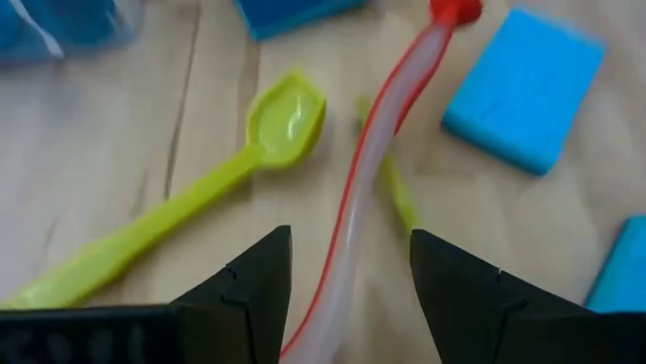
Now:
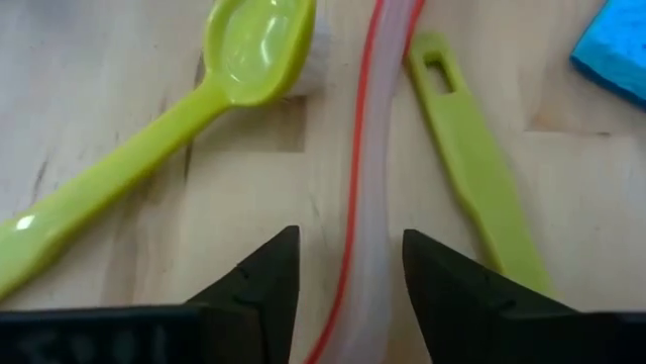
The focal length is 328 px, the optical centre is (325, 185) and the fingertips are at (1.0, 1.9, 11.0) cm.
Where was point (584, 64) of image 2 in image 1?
[450, 127]
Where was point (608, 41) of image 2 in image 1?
[460, 112]
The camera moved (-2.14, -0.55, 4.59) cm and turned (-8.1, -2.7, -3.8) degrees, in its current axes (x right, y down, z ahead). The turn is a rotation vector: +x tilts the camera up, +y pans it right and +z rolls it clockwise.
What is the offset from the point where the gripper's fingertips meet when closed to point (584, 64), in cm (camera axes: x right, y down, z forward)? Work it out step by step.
In image 1: (450, 127)
Lens distortion: small
Corrected for the turn = (450, 127) rotated by (8.1, 2.7, 3.8) degrees = (478, 86)
Parallax in x = 478 - 584 = -106 px
Pixels from centre = 478 - 325 = 153 px
Depth = (focal length * move right - pixels from centre * move ahead) / parallax = (328 * (-2.14) - 153 * 4.59) / (-106) = (-701.92 - 702.27) / (-106) = -1404.19 / (-106) = 13.2 cm
Right of the camera: about 10.6 cm
Down from the camera: about -5.0 cm
Offset = (right, down, depth) - fingertips = (10.6, -5.0, 13.2) - (1.0, 1.9, 11.0) = (9.6, -6.9, 2.2) cm
Between the fingers? no
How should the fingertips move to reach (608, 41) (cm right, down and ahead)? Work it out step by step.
In image 1: (460, 112)
Lens distortion: small
Corrected for the turn = (460, 112) rotated by (8.1, 2.7, 3.8) degrees = (491, 70)
Parallax in x = 491 - 608 = -117 px
Pixels from centre = 491 - 325 = 166 px
Depth = (focal length * move right - pixels from centre * move ahead) / parallax = (328 * (-2.14) - 166 * 4.59) / (-117) = (-701.92 - 761.94) / (-117) = -1463.86 / (-117) = 12.5 cm
Right of the camera = (x - centre x) * depth / focal length = (608 - 325) * 12.5 / 328 = 10.8 cm
Down from the camera = (y - centre y) * depth / focal length = (41 - 185) * 12.5 / 328 = -5.5 cm
Offset = (right, down, depth) - fingertips = (10.8, -5.5, 12.5) - (1.0, 1.9, 11.0) = (9.8, -7.4, 1.5) cm
Between the fingers? no
